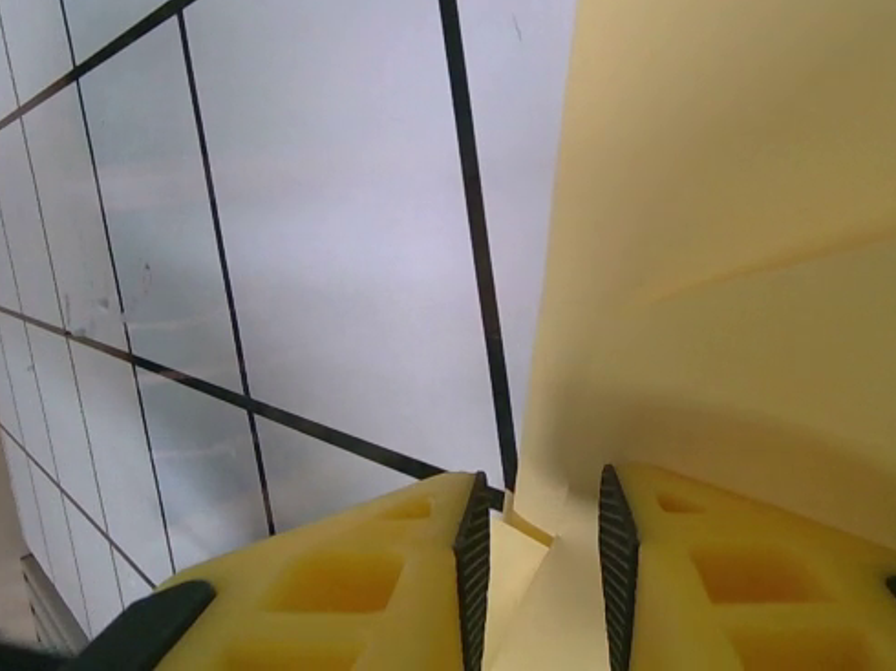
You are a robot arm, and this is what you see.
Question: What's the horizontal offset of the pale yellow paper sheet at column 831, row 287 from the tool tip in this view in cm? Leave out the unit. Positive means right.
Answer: 2.7

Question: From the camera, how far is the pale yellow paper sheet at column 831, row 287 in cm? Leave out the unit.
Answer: 7.1

